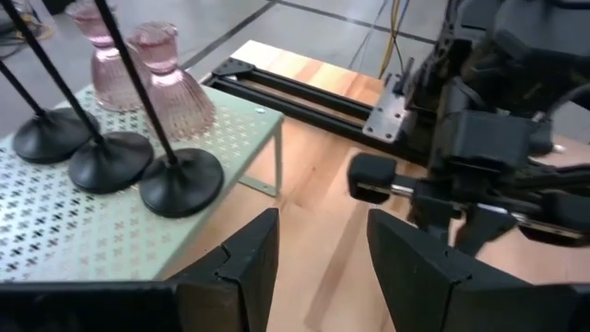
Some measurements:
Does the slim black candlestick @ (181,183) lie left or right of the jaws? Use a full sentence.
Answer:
With the gripper as reference, the slim black candlestick @ (181,183) sits to the left.
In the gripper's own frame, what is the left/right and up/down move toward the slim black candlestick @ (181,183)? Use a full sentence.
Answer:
Aligning the claw with the slim black candlestick @ (181,183) in the gripper's frame takes 0.103 metres to the left and 0.037 metres down.
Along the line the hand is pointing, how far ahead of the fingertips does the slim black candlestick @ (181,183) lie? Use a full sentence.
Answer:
Along the gripper's pointing direction, the slim black candlestick @ (181,183) lies ahead of the fingertips by 0.122 metres.
